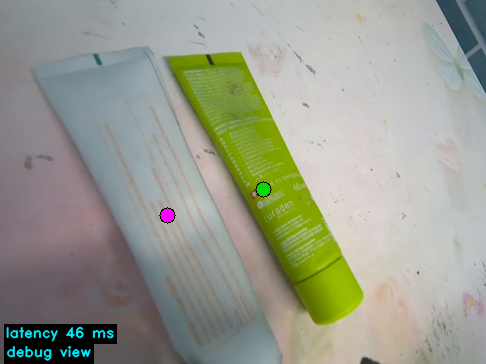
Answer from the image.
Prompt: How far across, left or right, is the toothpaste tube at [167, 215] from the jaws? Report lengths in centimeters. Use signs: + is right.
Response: -4.7

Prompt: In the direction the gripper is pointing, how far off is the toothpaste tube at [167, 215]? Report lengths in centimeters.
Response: 3.7

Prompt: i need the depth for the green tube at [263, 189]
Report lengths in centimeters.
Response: 13.6

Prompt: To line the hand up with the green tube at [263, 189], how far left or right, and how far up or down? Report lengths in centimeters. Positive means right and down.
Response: [-0.8, -3.4]

